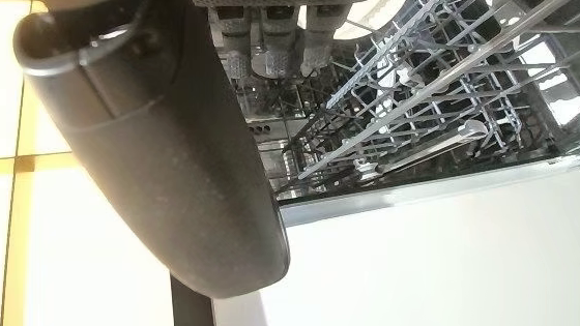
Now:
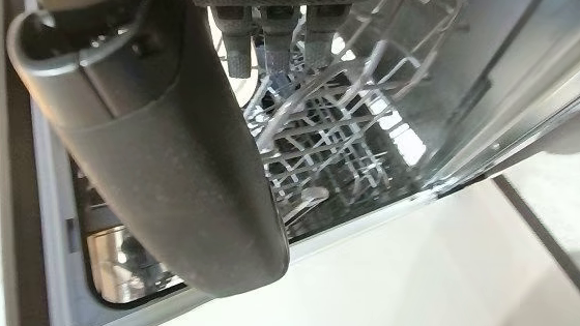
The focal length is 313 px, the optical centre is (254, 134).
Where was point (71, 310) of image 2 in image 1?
hidden
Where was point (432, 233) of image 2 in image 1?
[565, 205]
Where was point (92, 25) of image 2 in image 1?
on the gripper
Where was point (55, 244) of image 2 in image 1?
hidden
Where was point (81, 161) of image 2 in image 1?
on the gripper
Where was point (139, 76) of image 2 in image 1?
on the gripper
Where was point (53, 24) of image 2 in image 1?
on the gripper
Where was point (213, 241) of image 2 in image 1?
on the gripper
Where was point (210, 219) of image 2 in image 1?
on the gripper
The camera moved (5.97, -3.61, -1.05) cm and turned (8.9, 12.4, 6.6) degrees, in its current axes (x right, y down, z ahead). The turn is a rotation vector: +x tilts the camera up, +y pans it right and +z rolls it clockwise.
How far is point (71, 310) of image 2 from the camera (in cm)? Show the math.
Same point in image 1: hidden, so can't triangulate
Depth by eye ≈ 26.3 cm
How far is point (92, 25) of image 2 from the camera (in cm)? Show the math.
Same point in image 1: it moves with the camera, so can't triangulate
Depth by eye ≈ 4.8 cm
